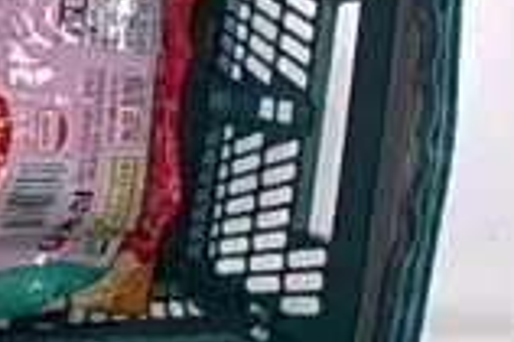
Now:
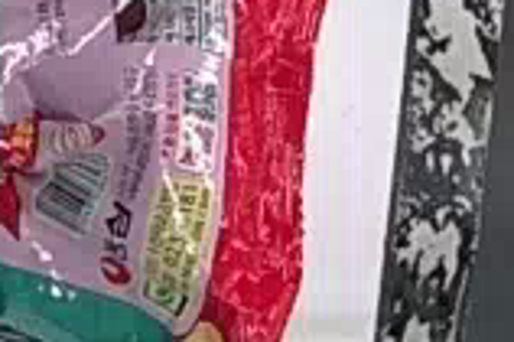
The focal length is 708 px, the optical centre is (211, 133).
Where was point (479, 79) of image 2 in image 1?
out of view
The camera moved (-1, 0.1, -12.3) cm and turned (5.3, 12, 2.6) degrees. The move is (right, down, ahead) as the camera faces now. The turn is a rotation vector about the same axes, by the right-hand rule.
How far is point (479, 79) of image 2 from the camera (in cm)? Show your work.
In image 1: out of view, so can't triangulate
Depth ≈ 209.0 cm
